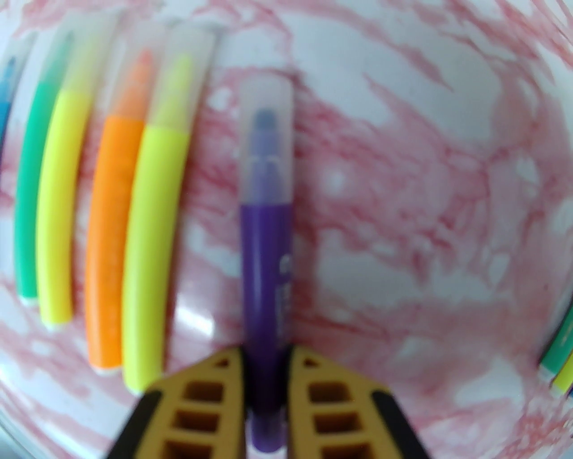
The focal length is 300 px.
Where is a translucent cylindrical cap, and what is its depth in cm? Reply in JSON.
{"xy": [265, 94], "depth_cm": 7.3}
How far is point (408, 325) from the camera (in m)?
0.092
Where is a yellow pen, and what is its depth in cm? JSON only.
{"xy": [190, 46], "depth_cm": 9.1}
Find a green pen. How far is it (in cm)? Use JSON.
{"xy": [58, 56], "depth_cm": 9.6}
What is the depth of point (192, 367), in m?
0.075
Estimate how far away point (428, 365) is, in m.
0.092
